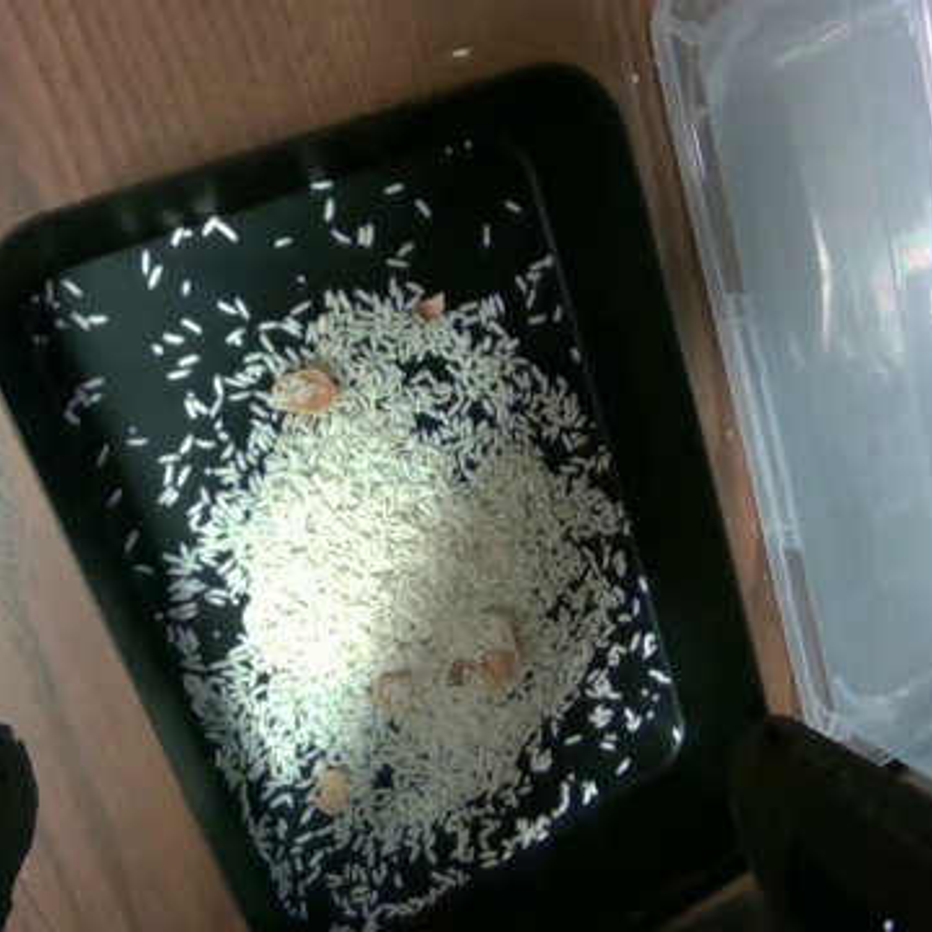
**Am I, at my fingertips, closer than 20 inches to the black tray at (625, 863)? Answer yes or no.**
Yes

